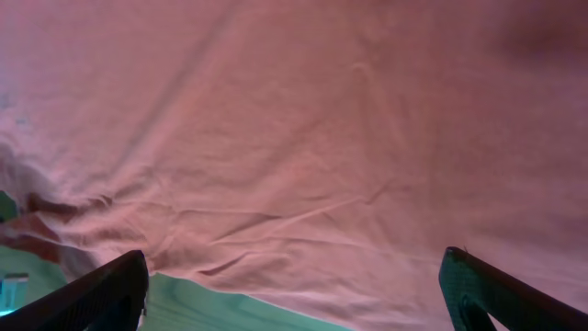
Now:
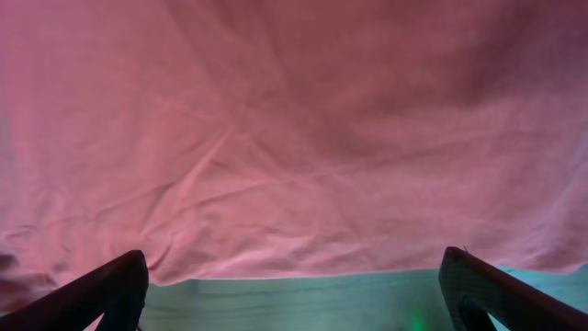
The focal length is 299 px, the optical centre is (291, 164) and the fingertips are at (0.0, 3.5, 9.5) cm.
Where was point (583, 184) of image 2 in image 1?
out of view
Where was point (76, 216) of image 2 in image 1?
[161, 205]
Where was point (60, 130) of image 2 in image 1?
[198, 141]
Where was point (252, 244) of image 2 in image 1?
[319, 286]
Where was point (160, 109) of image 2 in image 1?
[303, 160]
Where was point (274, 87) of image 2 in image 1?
[414, 185]
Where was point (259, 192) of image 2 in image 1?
[352, 251]
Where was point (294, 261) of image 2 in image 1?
[350, 313]
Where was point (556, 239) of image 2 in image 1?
out of view
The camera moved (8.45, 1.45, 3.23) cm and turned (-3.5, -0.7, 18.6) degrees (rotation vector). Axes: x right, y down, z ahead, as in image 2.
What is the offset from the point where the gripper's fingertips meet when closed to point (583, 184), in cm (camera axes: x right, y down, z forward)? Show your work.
Same point in image 1: out of view, so can't triangulate
Depth ≈ 13.7 cm
Right of the camera ≈ 13.6 cm
Down from the camera ≈ 0.9 cm
Offset = (right, down, depth) - fingertips = (13.6, 0.9, 13.7) - (0.0, 3.5, 9.5) = (13.6, -2.6, 4.2) cm
Would the fingertips close on that exact spot? no
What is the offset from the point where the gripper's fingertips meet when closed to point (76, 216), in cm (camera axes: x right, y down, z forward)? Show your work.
Same point in image 1: (161, 205)
Lens distortion: small
Without the rotation = (161, 205) rotated by (3.5, 0.7, -18.6) degrees = (183, 225)
Disparity in x = 183 - 76 = 107 px
Pixels from centre = 183 - 291 = -108 px
Depth = (focal length × move right - pixels from centre × move ahead) / disparity = (299 × 8.45 - (-108) × 3.23) / 107 = (2526.55 - (-348.84)) / 107 = 2875.39 / 107 = 26.9 cm
Right of the camera ≈ -19.5 cm
Down from the camera ≈ 4.8 cm
Offset = (right, down, depth) - fingertips = (-19.5, 4.8, 26.9) - (0.0, 3.5, 9.5) = (-19.5, 1.3, 17.4) cm
Would the fingertips close on that exact spot? no
